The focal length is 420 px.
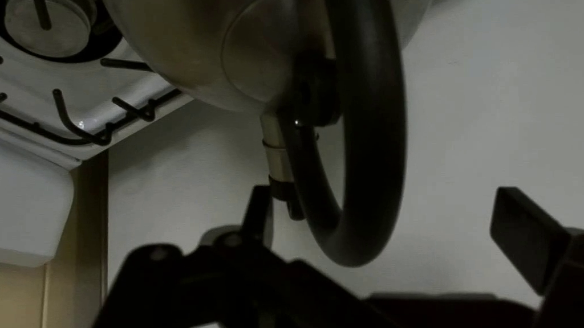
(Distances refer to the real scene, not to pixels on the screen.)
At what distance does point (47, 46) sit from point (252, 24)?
0.27 meters

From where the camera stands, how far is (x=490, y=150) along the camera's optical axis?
0.38 meters

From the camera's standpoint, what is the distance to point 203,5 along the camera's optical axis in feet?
0.50

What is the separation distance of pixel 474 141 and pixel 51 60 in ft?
1.25

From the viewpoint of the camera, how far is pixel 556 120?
36.0cm

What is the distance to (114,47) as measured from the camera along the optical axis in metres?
0.36

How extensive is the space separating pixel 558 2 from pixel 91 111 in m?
0.47

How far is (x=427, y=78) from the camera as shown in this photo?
16.78 inches

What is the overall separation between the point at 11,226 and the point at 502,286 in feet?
1.51

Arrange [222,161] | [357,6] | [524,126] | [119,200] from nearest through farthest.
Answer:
[357,6], [524,126], [222,161], [119,200]

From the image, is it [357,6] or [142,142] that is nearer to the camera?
[357,6]

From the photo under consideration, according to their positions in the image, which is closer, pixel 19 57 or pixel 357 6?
pixel 357 6

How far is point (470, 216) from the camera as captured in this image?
0.37 m

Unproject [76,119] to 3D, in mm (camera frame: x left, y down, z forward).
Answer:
(219, -45, 431)

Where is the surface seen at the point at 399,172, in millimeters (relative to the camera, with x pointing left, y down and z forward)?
(-29, 2, 113)

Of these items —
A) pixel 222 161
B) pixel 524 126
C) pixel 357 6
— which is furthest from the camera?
pixel 222 161

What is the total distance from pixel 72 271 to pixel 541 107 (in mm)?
567

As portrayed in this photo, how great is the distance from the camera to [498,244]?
0.512 ft

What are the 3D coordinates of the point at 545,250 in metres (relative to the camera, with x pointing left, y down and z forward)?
(-0.077, 0.026, 0.126)

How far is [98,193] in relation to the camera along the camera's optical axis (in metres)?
0.59

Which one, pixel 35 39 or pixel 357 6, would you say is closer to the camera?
pixel 357 6

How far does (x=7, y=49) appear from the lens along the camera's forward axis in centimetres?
34.4

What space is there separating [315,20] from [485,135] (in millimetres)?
289
